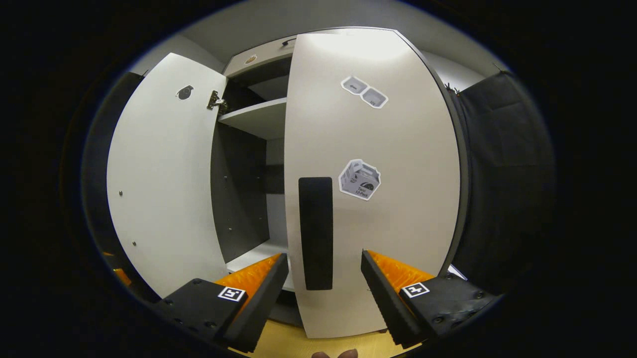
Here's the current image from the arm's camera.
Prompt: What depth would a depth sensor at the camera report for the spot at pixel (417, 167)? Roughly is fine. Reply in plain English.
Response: The camera sees the spot at pixel (417, 167) at a depth of 0.17m.

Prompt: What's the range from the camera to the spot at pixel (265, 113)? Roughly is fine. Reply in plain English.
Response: The spot at pixel (265, 113) has a depth from the camera of 0.34m.

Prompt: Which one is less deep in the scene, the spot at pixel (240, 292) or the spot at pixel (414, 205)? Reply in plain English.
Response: Between the spot at pixel (240, 292) and the spot at pixel (414, 205), the lens is nearest to the spot at pixel (240, 292).

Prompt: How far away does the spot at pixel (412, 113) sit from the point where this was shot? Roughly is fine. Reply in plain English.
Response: The spot at pixel (412, 113) appears at a camera distance of 0.17m.

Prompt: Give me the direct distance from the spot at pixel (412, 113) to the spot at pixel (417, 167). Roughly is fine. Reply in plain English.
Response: A string stretched from the spot at pixel (412, 113) to the spot at pixel (417, 167) would measure 0.09m.

